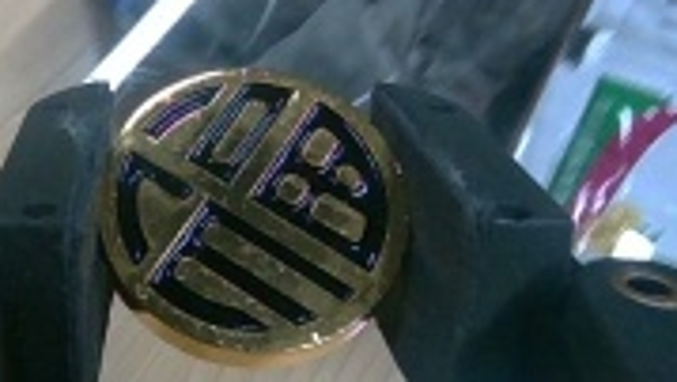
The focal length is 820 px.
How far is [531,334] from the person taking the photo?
0.266ft

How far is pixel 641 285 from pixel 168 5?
6.43 inches

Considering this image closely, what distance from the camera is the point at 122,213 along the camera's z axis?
0.283 feet

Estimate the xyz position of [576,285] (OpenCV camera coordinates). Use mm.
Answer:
(20, 8, 77)

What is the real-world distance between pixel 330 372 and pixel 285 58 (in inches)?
3.36

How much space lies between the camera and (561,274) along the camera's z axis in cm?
7.9

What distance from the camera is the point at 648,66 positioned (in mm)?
219

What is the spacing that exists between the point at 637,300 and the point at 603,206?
142 millimetres

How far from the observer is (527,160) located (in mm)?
218

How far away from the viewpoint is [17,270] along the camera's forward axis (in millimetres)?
70

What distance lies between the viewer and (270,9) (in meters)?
0.22

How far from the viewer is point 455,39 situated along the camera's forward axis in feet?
0.75

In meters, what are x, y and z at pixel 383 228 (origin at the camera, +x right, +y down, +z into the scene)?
(0.004, 0.004, 0.090)

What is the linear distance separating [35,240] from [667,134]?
0.582ft
